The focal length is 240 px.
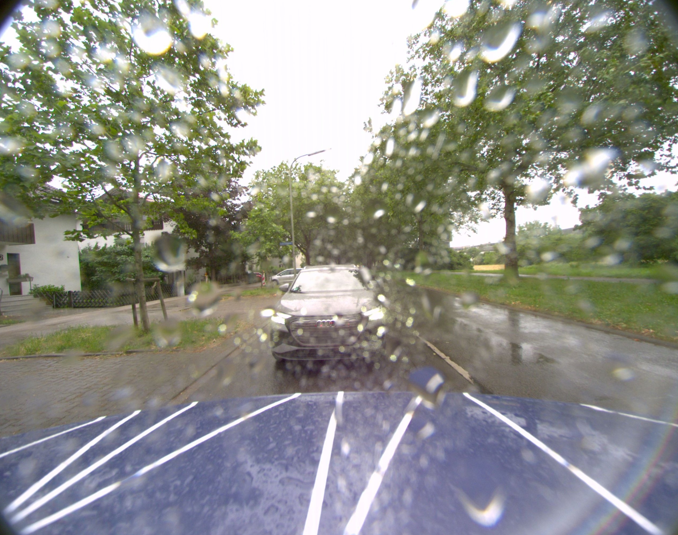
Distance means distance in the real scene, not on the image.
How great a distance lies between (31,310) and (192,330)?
1116 cm

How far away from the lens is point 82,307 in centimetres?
1266

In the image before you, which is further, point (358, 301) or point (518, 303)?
point (518, 303)

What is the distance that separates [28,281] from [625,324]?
73.4ft

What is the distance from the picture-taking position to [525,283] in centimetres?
1253

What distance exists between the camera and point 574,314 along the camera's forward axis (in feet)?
20.9

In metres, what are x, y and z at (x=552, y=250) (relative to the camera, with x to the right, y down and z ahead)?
(38.14, -2.97, 43.26)

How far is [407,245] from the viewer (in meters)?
66.9

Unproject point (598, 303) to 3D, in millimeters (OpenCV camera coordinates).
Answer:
(7660, 1074, 7115)

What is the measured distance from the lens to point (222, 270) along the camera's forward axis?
75.9 feet

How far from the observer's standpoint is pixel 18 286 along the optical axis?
1246cm

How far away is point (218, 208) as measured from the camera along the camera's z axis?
24.3 feet

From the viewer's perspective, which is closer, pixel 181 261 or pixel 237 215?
pixel 237 215

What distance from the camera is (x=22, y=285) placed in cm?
1261

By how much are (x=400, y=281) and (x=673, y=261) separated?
818 inches

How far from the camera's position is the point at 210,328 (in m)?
6.76

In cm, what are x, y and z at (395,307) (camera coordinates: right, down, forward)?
(223, 160, 959)

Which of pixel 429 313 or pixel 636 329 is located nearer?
pixel 636 329

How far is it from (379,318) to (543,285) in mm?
11688

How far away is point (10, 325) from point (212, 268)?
1413cm

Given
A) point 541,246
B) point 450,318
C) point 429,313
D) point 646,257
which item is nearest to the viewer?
point 450,318

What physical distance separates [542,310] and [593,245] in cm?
2921

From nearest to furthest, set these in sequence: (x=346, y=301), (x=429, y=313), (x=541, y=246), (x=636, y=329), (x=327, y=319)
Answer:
1. (x=327, y=319)
2. (x=346, y=301)
3. (x=636, y=329)
4. (x=429, y=313)
5. (x=541, y=246)
